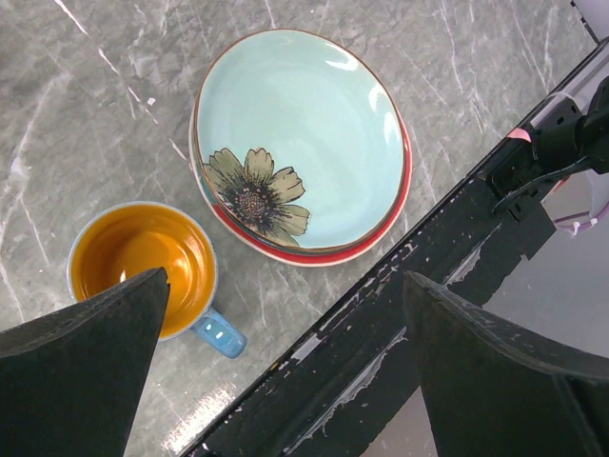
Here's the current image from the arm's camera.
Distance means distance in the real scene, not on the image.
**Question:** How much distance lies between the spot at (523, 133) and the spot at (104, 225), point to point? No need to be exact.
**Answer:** 0.50 m

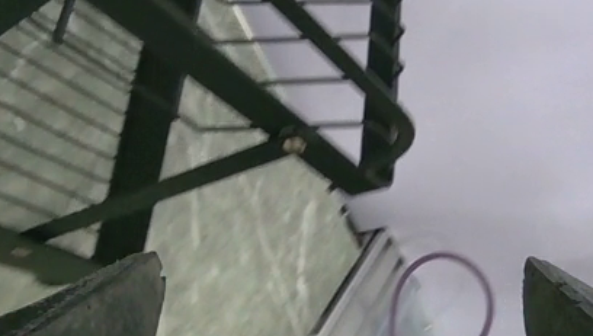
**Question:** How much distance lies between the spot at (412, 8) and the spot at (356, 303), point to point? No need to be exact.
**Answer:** 0.30 m

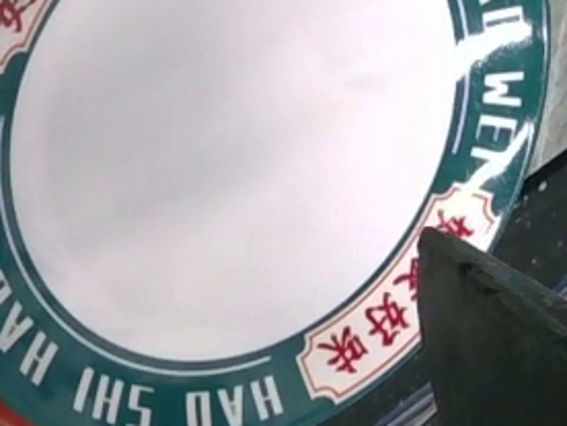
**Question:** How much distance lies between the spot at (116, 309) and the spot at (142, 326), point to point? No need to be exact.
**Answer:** 0.01 m

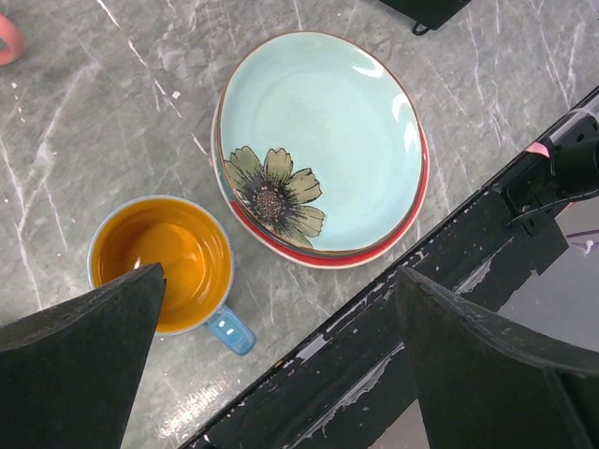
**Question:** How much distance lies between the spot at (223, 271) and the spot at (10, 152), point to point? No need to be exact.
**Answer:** 0.21 m

